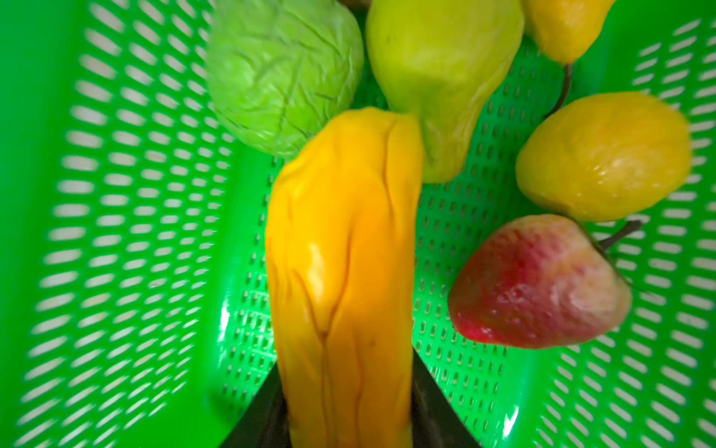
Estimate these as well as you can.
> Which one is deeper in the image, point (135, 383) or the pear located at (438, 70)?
Point (135, 383) is the more distant one.
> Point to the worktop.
I can't see the worktop here.
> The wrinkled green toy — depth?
3.5 inches, roughly.
